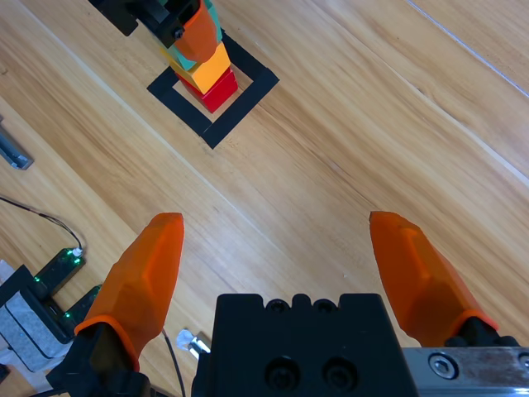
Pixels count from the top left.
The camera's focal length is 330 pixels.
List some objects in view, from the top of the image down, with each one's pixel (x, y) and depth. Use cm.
orange block: [203, 76]; 27.9 cm
red block: [227, 85]; 32.1 cm
gray metal part: [10, 150]; 34.0 cm
black electronic device: [65, 264]; 32.7 cm
gray metal part: [16, 306]; 31.9 cm
black electronic device: [78, 313]; 32.3 cm
gray metal part: [12, 333]; 31.7 cm
gray metal part: [186, 340]; 32.4 cm
gray metal part: [483, 371]; 7.1 cm

